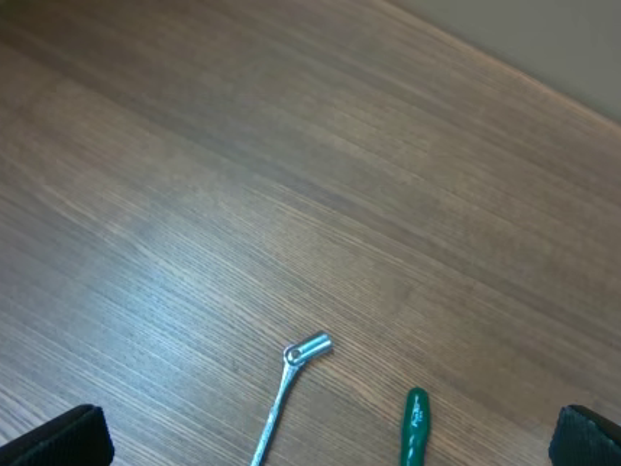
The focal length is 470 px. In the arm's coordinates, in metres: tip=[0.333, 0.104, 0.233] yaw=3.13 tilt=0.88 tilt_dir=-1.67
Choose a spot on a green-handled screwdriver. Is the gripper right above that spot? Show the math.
Green-handled screwdriver: pixel (416, 420)
Where the gripper would land: (292, 456)
Gap right in the image ~ 0.086 m
Gap up in the image ~ 0.025 m
Image right, in the arm's axes = (cos(yaw), sin(yaw)) = (cos(3.13), sin(3.13)) = (-1.000, 0.012)
Image up, in the arm's axes = (-sin(yaw), cos(yaw)) = (-0.012, -1.000)
Move = gap right * image right + gap up * image up = 0.086 * (-1.000, 0.012) + 0.025 * (-0.012, -1.000) = (-0.086, -0.024) m
Target = tip + move = (0.333, 0.104) + (-0.086, -0.024) = (0.247, 0.080) m
Length of the move = sqrt((-0.086)**2 + (-0.024)**2) = 0.089 m
Lined up (within 0.02 m)? 0.089 >= 0.02, so no
